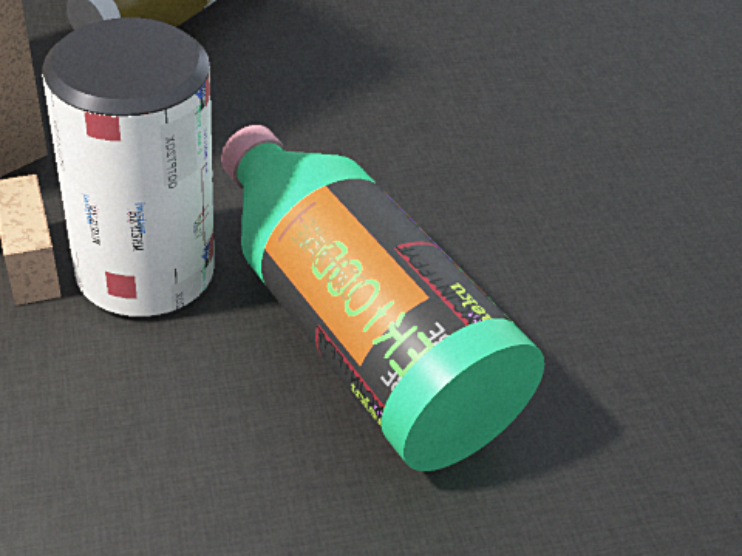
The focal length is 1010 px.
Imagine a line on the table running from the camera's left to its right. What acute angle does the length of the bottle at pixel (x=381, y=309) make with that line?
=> about 56°
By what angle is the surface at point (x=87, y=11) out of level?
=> about 89°
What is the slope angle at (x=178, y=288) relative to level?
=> about 90°
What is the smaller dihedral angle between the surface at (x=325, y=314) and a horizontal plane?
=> about 68°
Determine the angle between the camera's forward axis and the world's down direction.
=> about 45°
